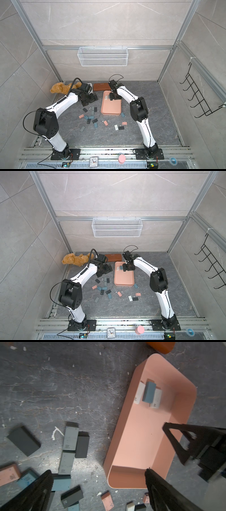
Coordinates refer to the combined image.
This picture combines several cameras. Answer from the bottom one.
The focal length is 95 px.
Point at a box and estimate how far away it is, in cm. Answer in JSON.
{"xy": [137, 437], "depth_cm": 24.7}
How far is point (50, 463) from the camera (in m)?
0.186
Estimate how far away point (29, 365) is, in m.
0.148
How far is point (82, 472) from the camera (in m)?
0.214
